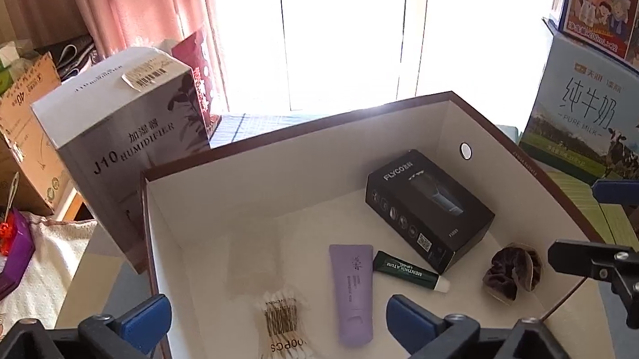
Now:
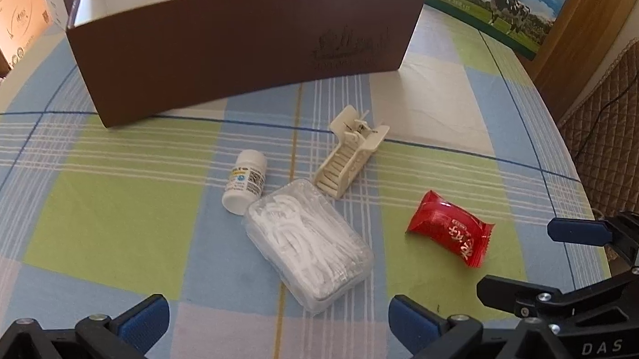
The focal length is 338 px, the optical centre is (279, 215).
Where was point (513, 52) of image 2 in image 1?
[621, 204]
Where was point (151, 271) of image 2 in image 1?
out of view
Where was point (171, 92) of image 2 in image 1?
out of view
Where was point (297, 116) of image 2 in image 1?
out of view
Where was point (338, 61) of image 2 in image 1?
hidden
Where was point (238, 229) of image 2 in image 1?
out of view
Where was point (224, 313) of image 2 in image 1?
out of view
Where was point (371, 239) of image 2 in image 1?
out of view
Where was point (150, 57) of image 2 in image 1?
out of view
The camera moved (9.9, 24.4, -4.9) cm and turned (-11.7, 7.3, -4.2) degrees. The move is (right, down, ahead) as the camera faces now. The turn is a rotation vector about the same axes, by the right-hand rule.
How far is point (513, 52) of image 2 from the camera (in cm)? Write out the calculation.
In image 1: (621, 204)
Lens distortion: too large to triangulate
Depth by eye ~ 45.4 cm
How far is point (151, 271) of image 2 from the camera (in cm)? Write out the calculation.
In image 1: out of view, so can't triangulate
Depth by eye ~ 23.4 cm
